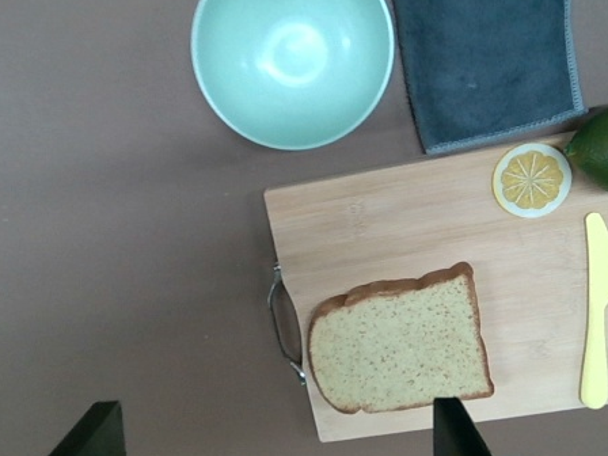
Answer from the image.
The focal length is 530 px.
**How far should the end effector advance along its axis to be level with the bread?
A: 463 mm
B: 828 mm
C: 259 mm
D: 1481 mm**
C: 259 mm

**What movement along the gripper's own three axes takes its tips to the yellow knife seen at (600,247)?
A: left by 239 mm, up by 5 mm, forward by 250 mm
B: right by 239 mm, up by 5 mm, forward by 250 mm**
B: right by 239 mm, up by 5 mm, forward by 250 mm

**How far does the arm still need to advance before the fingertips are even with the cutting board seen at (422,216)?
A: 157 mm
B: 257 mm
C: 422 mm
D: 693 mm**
B: 257 mm

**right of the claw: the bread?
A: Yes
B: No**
A: Yes

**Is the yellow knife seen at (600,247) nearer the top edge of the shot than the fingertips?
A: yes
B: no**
A: yes

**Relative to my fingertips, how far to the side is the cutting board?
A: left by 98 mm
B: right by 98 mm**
B: right by 98 mm

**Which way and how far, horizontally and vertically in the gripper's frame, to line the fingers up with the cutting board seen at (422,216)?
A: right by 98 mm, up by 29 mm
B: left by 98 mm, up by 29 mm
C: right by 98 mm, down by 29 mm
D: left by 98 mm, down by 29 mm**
A: right by 98 mm, up by 29 mm

